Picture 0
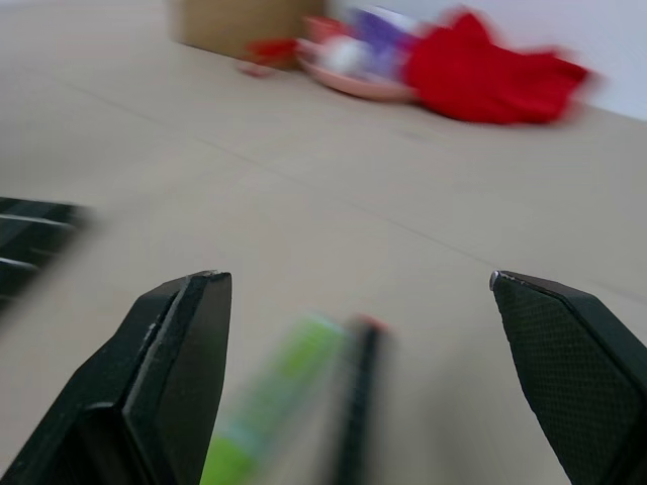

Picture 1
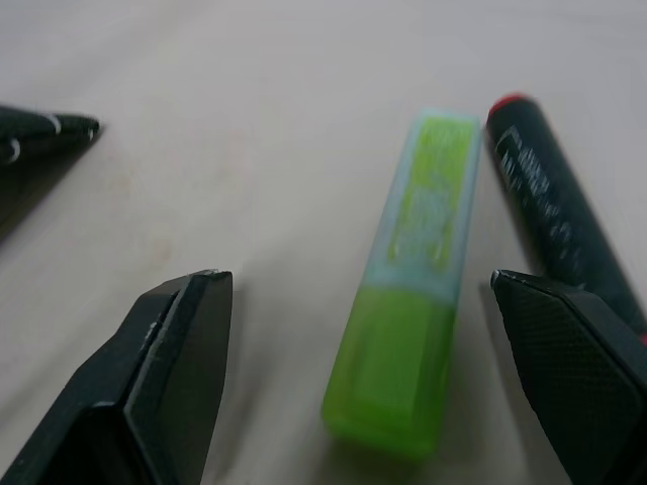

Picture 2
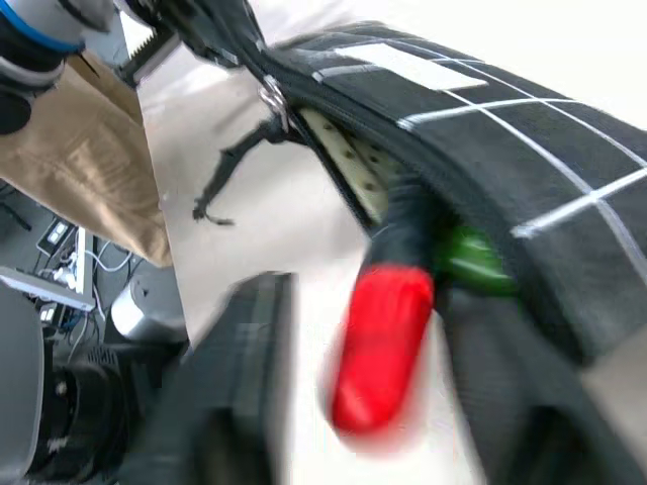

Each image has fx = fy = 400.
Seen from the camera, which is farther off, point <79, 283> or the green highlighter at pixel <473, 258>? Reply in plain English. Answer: Point <79, 283> is further away.
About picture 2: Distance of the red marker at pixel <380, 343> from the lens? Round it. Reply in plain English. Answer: 7 centimeters or so.
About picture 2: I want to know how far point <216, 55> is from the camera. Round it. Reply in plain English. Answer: Close to 20 centimeters.
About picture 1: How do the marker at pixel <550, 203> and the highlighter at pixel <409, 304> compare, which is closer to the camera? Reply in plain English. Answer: Looks like the highlighter.
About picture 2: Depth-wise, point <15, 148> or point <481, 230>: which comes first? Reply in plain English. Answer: Point <481, 230>, I think.
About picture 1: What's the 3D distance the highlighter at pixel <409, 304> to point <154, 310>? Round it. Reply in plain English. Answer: 5 centimeters
